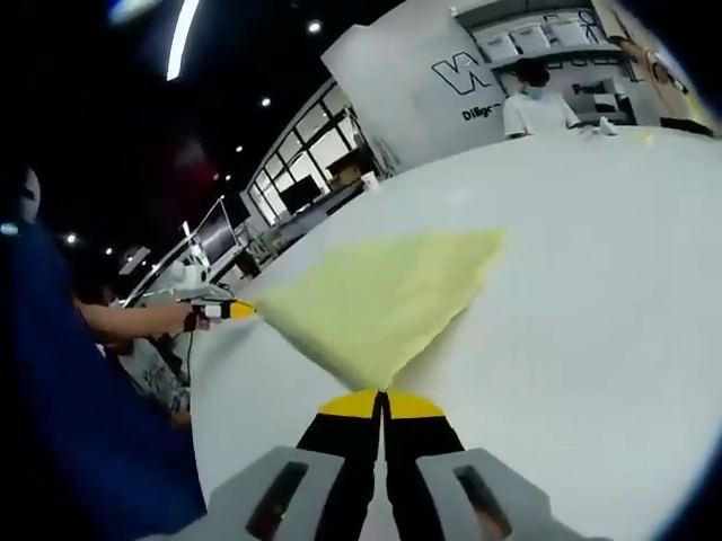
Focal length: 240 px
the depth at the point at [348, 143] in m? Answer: 3.73 metres
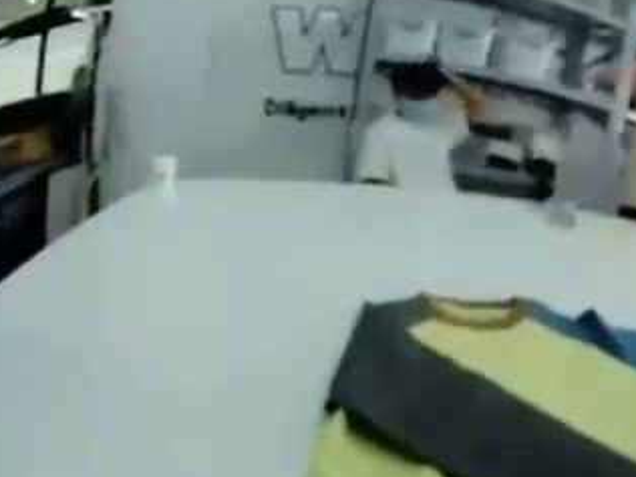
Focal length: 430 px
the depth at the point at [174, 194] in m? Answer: 1.03 metres
